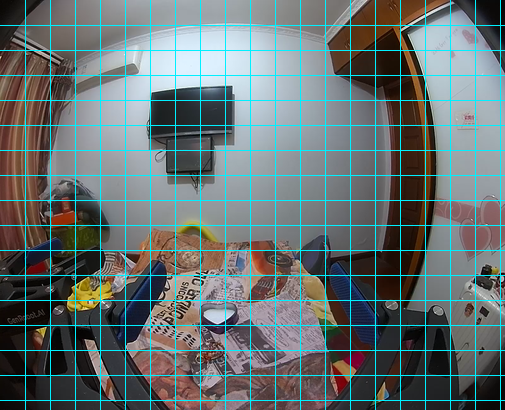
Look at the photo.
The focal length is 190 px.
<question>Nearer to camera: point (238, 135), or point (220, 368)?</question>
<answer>Point (220, 368).</answer>
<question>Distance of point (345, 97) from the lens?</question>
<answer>1.60 m.</answer>
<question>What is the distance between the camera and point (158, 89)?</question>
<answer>1.43 m.</answer>
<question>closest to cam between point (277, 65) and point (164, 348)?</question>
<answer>Point (164, 348).</answer>
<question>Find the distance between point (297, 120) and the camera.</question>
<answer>1.61 m.</answer>
